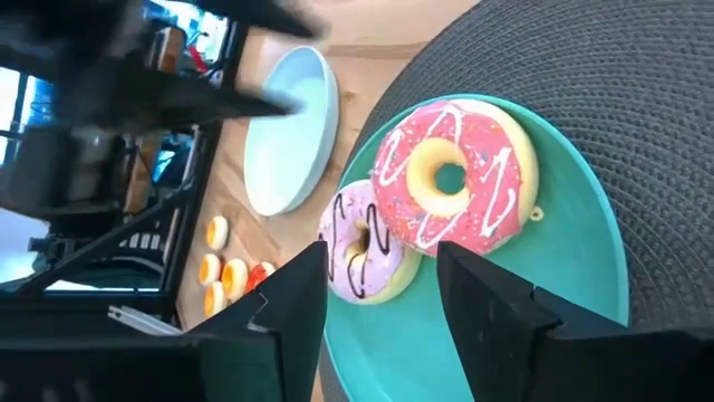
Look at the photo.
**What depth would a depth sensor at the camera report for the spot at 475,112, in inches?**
6.8 inches

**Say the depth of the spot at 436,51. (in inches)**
10.0 inches

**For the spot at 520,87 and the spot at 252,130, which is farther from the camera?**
the spot at 252,130

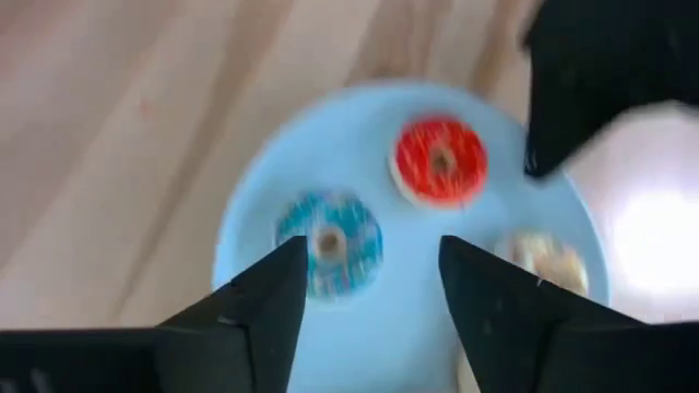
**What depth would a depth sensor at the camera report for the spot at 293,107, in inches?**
7.3 inches

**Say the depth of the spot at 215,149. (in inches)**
6.7 inches

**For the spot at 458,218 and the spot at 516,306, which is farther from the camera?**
the spot at 458,218

